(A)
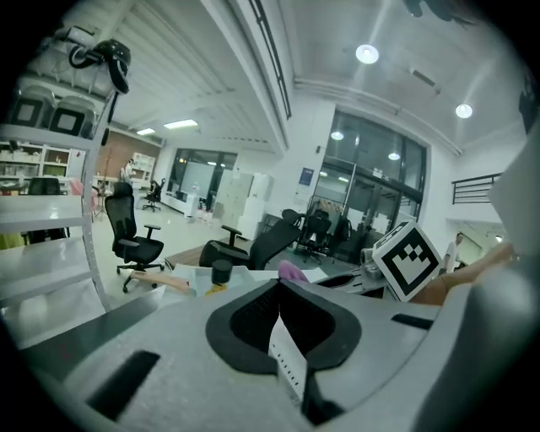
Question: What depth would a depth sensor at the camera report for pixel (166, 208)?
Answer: Looks like 12.6 ft.

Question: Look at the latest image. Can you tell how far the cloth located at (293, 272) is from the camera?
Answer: Close to 0.6 ft.

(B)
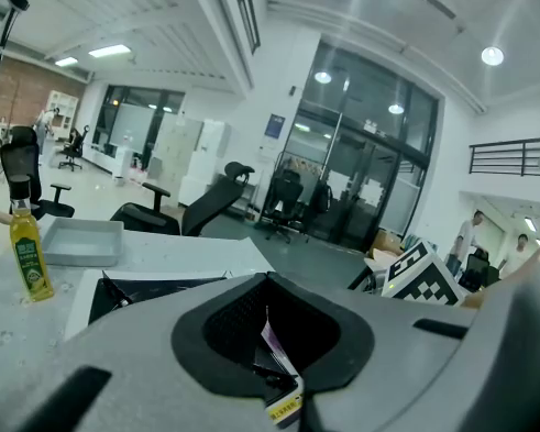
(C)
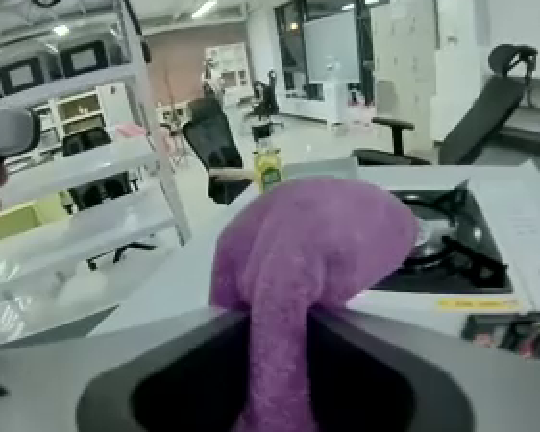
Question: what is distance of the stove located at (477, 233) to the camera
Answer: Around 1.0 ft.

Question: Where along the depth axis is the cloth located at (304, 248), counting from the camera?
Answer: Roughly 0.3 ft.

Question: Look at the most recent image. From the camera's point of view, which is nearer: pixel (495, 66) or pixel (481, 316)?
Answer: Pixel (481, 316) is closer to the camera.

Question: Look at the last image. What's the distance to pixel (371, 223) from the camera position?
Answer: Estimated at 0.4 ft.

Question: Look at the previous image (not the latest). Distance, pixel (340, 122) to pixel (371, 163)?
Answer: I'd say 3.6 ft.

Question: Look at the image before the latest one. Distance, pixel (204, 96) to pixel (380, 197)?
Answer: Roughly 14.6 ft in a straight line.

